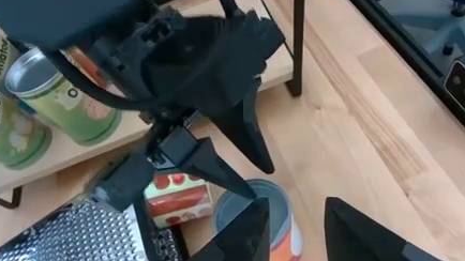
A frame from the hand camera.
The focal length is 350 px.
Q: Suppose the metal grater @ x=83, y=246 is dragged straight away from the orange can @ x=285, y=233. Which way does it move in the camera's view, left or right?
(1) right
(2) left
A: 2
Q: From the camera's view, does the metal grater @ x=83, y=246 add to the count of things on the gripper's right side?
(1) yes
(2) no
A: 2
